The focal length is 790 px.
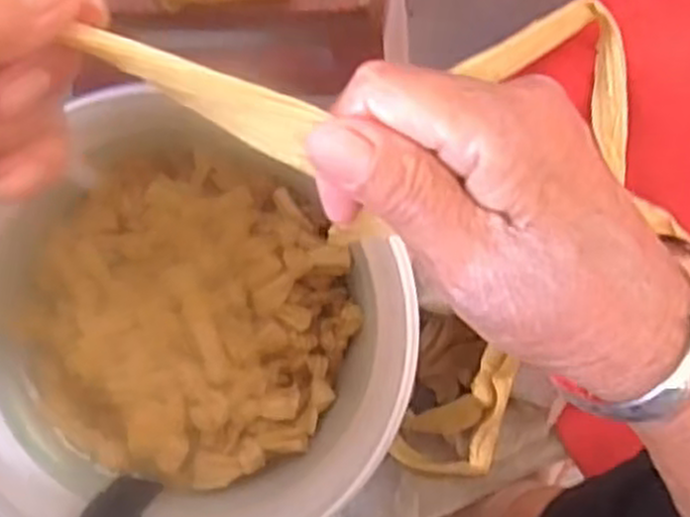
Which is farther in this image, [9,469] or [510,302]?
[9,469]

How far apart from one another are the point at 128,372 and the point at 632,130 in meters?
0.371

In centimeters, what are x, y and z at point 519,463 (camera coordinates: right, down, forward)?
(12.1, 14.2, 56.4)

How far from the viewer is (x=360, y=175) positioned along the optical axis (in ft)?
0.690

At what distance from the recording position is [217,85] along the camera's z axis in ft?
0.671

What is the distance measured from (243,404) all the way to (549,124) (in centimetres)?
37.8

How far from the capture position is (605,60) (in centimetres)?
53.8

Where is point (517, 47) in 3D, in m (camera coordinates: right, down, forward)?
(0.112, -0.139, 0.525)

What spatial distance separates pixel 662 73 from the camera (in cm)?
54.5

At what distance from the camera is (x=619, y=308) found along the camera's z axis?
8.11 inches

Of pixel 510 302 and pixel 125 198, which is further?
pixel 125 198

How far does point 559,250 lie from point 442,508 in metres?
0.417

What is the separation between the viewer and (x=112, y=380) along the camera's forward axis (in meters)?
0.510

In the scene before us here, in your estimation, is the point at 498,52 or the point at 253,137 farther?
the point at 498,52

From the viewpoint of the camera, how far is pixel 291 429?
1.747 ft

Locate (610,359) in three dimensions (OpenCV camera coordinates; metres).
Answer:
(0.069, 0.026, 0.213)

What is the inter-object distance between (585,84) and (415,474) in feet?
0.982

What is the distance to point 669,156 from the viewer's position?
0.534 m

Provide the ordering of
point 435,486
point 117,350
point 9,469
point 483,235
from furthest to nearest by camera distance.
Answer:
point 435,486, point 117,350, point 9,469, point 483,235

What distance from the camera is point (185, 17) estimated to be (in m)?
0.260

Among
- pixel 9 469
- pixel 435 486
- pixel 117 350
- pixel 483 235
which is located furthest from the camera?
pixel 435 486

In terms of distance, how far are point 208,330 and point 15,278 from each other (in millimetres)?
144
